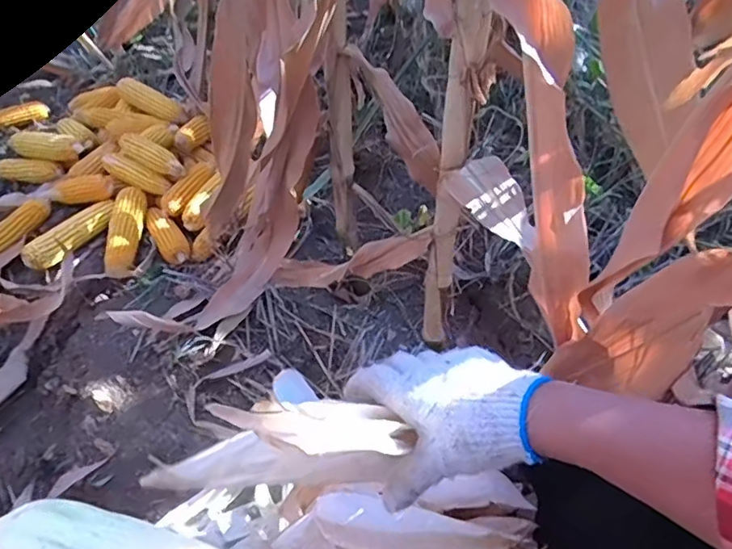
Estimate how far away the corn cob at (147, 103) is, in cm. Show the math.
Edge pixels: (116, 84), (187, 119)
True size ≈ 18.6 cm
Size in pixels = √((187 − 116)² + (119 − 84)²) = 79 px
Focal length ≈ 560 px
Distance = focal length × true size / size in pixels = 560 × 18.6 / 79 = 131.8 cm
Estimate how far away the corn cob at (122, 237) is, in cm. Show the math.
Edge pixels: (136, 187), (113, 277)
True size ≈ 17.7 cm
Size in pixels = √((136 − 113)² + (277 − 187)²) = 93 px
Distance = focal length × true size / size in pixels = 560 × 17.7 / 93 = 106.6 cm
